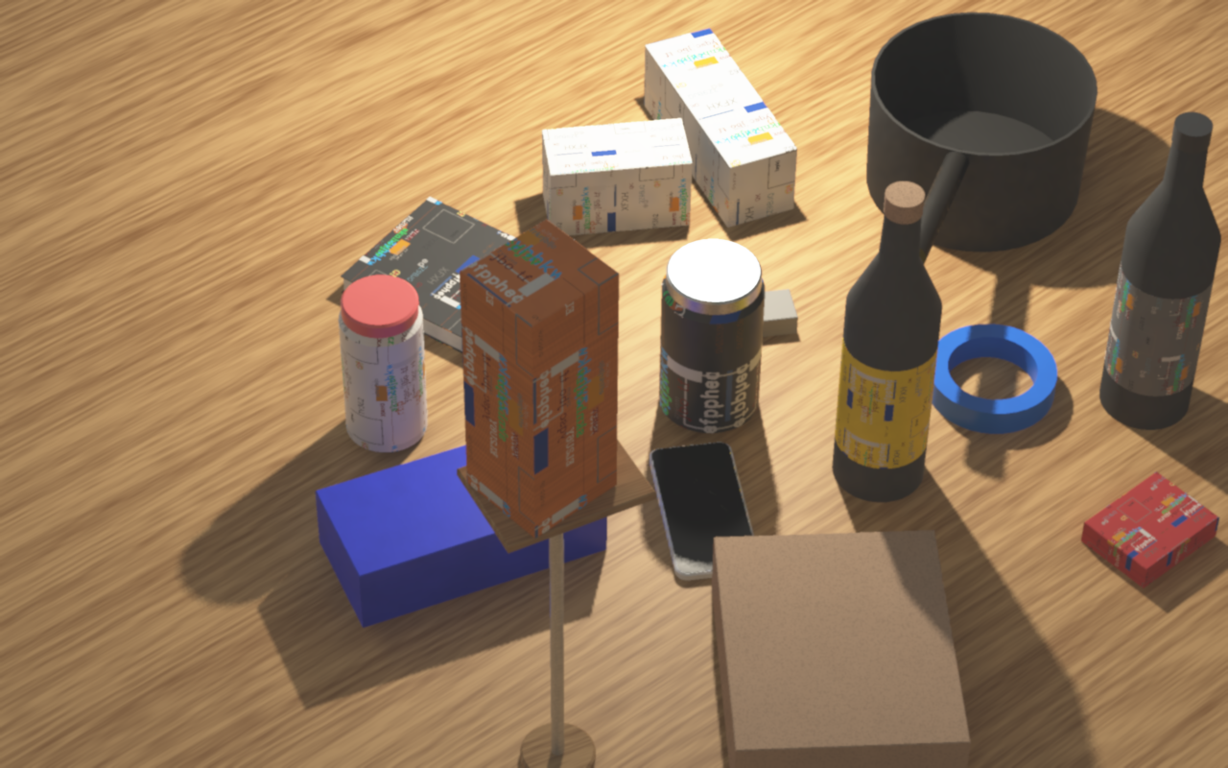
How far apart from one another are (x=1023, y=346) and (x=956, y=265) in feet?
0.448

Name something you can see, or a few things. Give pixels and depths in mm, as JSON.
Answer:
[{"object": "box", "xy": [617, 177], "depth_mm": 2727}, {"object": "bottle", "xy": [888, 361], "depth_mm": 2427}]

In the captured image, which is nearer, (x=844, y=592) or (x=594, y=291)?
(x=594, y=291)

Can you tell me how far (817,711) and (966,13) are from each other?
2.587 ft

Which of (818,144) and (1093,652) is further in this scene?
(818,144)

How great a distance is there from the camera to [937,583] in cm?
239.7

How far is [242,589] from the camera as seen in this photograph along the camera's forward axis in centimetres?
246.7

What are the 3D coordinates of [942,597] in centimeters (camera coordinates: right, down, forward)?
(25.2, 16.4, 238.6)

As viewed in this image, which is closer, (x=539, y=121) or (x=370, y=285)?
(x=370, y=285)

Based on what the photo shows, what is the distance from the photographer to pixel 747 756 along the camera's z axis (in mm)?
2284

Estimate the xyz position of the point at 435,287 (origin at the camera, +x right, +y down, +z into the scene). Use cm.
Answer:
(-15.5, -8.3, 268.9)

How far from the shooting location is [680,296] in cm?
249.6

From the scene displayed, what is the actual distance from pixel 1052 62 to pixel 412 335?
0.693 metres

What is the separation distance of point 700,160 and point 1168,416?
49.0cm

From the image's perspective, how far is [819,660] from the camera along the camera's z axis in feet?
7.677

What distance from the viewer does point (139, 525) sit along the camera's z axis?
2.515 m

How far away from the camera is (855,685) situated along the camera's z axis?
2323 mm

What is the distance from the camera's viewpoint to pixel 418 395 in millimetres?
2544
